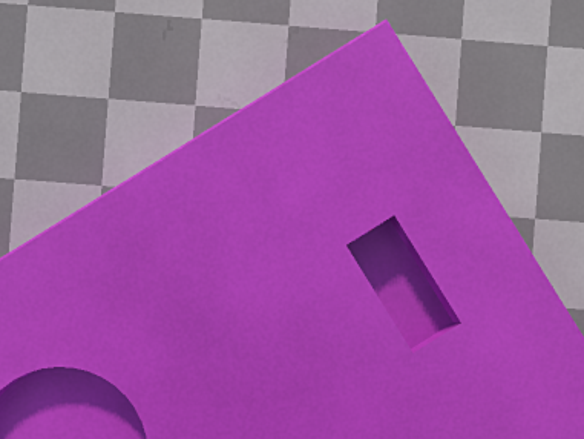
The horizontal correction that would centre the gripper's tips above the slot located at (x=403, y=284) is 5 centimetres.
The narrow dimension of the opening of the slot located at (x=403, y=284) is 1 centimetre.
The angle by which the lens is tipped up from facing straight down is 5 deg.
